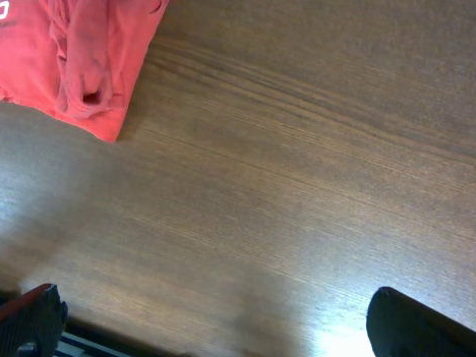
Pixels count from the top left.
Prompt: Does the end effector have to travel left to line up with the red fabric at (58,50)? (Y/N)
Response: Y.

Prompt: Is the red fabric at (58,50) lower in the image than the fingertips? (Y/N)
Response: N.

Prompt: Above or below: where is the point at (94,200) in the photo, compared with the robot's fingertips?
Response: Above.

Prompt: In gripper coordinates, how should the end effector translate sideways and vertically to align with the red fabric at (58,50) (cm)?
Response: 15.9 cm left; 5.5 cm up.

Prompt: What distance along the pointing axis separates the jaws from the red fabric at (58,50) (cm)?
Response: 28.2 cm forward.

